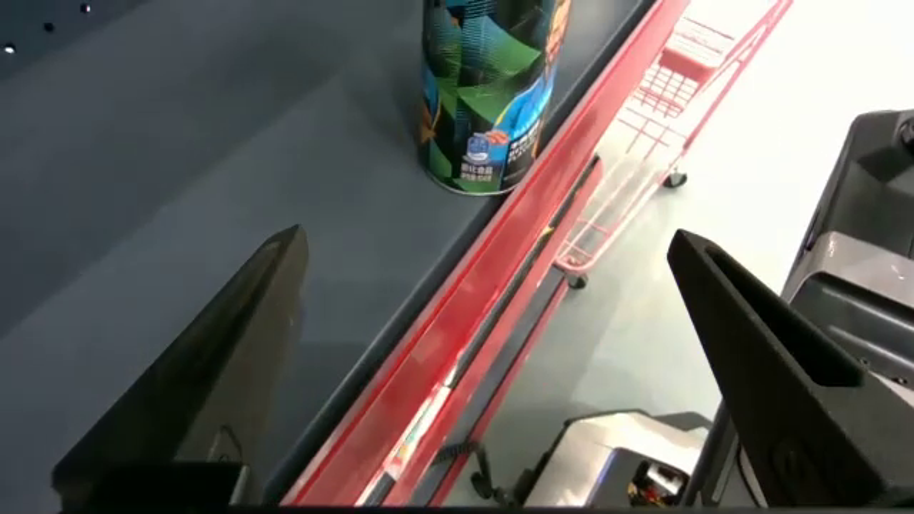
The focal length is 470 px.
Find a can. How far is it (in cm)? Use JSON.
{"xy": [490, 37], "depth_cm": 18.1}
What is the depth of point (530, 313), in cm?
114.9
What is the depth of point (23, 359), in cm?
20.6
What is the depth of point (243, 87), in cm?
30.1
